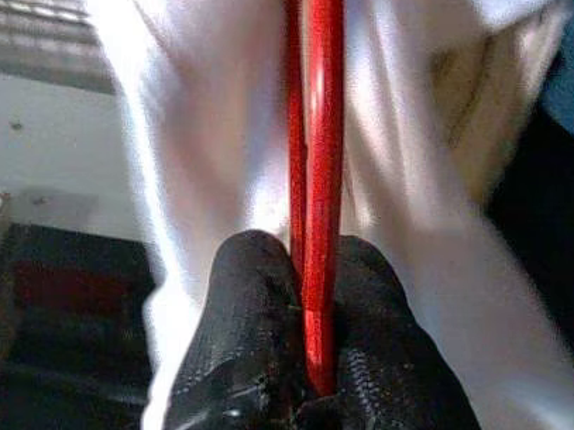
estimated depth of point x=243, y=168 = 11.1 cm
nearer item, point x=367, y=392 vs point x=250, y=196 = Point x=367, y=392
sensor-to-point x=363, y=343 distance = 6.9 cm
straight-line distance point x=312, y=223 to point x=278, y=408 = 2.1 cm
